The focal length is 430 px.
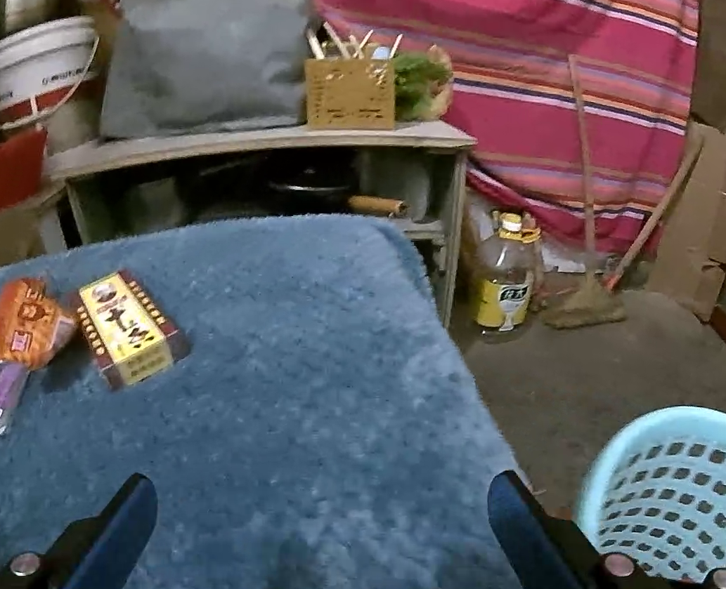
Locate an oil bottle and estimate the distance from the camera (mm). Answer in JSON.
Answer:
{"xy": [505, 284], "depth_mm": 1038}

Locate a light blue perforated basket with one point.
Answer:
(720, 551)

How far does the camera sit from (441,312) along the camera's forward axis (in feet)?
2.96

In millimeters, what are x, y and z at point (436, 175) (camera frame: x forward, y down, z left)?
(784, -225, -140)

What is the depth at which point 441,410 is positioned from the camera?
0.751 ft

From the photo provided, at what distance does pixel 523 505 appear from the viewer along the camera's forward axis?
0.290ft

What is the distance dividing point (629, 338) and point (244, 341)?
4.159 ft

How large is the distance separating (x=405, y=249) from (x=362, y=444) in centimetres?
27.7

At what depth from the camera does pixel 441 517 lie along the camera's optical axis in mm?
173

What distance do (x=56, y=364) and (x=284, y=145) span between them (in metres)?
0.53

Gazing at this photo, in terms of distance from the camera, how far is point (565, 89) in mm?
1079

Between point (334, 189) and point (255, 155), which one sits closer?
point (334, 189)

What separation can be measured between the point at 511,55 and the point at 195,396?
1183mm

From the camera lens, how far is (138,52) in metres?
0.67

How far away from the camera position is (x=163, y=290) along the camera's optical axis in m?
0.33

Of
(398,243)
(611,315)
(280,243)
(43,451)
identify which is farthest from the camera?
(611,315)

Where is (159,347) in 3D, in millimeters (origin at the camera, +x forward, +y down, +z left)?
(254, 32, 129)

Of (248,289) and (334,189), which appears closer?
(248,289)

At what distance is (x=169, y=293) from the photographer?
329 mm
